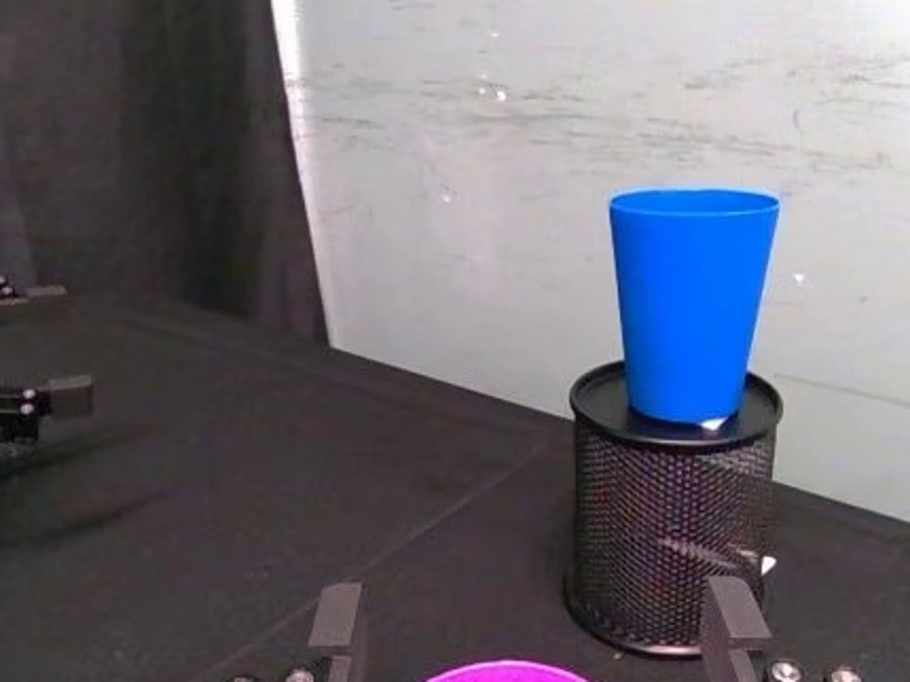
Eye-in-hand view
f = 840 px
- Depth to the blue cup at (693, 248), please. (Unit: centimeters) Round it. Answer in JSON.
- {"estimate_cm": 29}
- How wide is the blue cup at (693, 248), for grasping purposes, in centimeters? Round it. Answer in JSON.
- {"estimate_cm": 5}
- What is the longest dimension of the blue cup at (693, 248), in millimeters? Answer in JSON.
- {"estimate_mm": 94}
